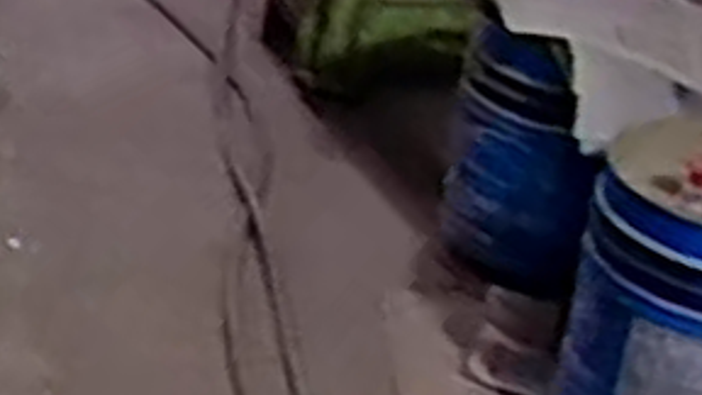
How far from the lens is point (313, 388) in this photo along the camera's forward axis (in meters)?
1.673

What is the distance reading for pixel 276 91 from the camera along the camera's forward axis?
2.425 metres

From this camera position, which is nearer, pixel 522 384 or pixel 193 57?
pixel 522 384

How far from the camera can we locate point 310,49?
2613mm

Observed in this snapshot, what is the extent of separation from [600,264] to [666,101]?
0.366m

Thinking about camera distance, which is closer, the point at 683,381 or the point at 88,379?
the point at 683,381

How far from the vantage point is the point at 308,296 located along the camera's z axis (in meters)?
1.864

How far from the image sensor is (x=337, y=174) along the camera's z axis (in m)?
2.245

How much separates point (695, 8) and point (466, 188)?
0.378 meters

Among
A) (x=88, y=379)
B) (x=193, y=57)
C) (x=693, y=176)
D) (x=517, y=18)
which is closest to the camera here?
(x=693, y=176)

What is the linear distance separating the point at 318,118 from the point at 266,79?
0.507ft

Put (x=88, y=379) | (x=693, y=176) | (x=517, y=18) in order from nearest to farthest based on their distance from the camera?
(x=693, y=176) < (x=88, y=379) < (x=517, y=18)

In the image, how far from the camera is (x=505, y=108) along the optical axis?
1797mm

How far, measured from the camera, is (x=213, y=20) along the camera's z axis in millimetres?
2869

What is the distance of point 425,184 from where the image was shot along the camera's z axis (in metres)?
2.365

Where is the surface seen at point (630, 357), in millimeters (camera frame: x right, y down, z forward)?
(286, 164, 1448)

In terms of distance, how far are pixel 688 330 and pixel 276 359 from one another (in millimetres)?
521

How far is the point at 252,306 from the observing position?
1.793 metres

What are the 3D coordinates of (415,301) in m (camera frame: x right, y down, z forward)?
(0.086, 0.138, 1.874)

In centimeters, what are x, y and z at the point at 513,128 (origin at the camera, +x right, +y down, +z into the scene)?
(20.6, -8.8, 179.1)

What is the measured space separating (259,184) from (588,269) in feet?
2.701

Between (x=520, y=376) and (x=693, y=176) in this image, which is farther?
(x=520, y=376)

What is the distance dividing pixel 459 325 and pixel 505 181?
198mm
